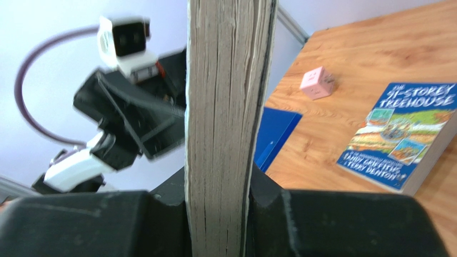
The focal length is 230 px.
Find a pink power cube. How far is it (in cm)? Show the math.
Pixel: (318, 82)
Opposite edges: (301, 90), (332, 78)
Apparent size = √((332 − 301)² + (90 − 78)²) = 33 px
Actual size ≈ 8.5 cm
Depth = focal length × actual size / apparent size = 230 × 8.5 / 33 = 59.2 cm
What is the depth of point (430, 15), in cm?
50.0
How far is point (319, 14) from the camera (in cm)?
77.6
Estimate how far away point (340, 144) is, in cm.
50.1
